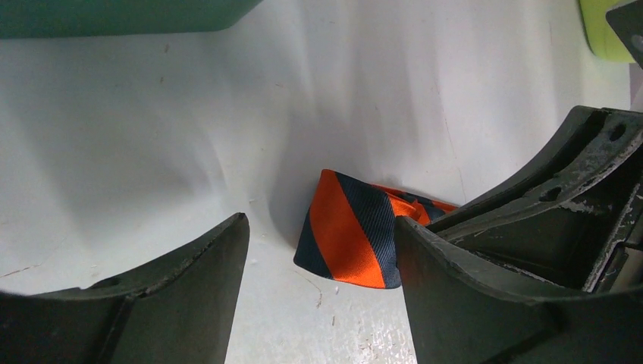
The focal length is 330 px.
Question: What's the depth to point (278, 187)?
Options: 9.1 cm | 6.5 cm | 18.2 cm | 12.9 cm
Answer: 18.2 cm

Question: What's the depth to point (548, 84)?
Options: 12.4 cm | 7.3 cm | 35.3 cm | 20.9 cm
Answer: 35.3 cm

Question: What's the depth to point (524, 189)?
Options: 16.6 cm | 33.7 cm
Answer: 16.6 cm

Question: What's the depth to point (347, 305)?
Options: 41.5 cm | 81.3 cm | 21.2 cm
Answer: 21.2 cm

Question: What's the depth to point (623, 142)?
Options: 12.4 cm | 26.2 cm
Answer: 12.4 cm

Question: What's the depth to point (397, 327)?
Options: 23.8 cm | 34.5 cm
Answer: 23.8 cm

